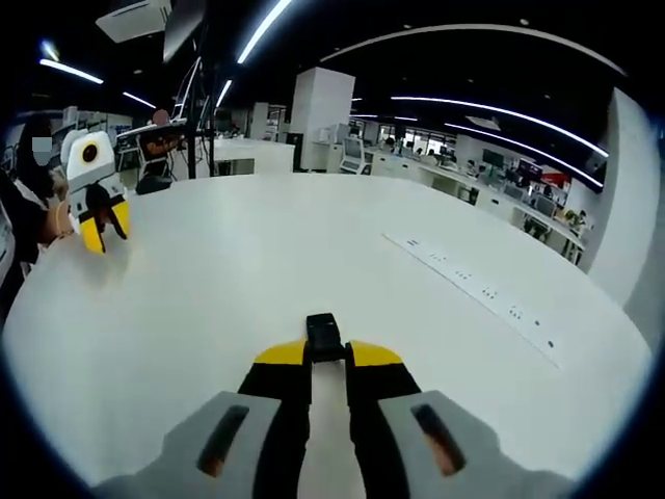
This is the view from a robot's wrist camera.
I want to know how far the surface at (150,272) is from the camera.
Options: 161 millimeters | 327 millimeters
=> 161 millimeters
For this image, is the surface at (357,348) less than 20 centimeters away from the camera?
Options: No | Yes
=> Yes
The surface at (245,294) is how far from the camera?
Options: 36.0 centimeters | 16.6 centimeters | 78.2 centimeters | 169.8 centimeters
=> 16.6 centimeters
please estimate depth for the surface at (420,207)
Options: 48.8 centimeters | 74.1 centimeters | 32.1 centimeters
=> 48.8 centimeters
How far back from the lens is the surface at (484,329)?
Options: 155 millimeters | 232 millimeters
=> 155 millimeters
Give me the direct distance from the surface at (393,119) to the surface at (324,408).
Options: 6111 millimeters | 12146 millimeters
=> 6111 millimeters
